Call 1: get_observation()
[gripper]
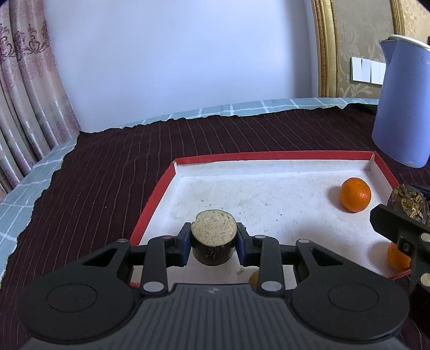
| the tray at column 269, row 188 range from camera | 25.9 cm. |
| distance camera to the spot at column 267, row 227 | 21.5 cm. |
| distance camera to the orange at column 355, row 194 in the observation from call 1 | 18.6 cm. |
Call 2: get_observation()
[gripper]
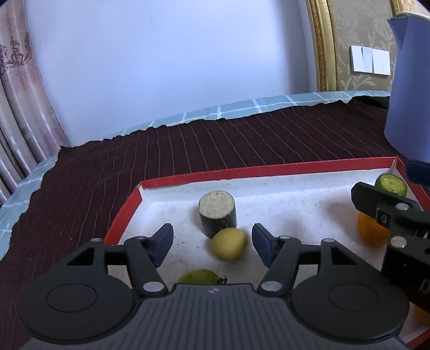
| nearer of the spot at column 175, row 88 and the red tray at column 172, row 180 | The red tray at column 172, row 180. |
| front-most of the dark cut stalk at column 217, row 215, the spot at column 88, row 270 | The spot at column 88, row 270. |
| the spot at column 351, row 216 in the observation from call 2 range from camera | 16.0 cm. |
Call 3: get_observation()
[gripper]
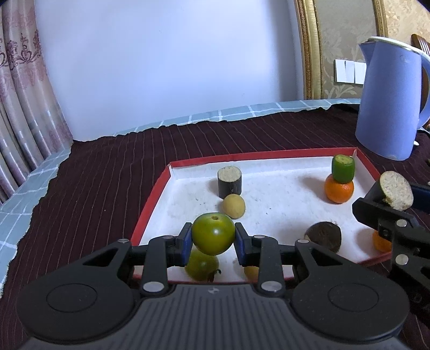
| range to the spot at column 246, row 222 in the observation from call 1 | 22.6 cm. |
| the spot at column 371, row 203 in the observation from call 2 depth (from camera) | 10.4 cm. |
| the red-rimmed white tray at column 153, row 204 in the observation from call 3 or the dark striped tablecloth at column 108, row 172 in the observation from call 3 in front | The red-rimmed white tray. |
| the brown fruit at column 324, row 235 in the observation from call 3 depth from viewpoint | 17.4 cm. |
